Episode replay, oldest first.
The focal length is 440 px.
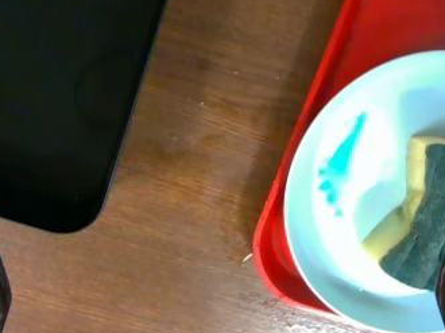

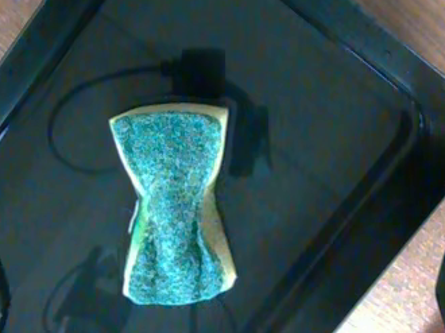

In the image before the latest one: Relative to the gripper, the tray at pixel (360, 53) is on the right.
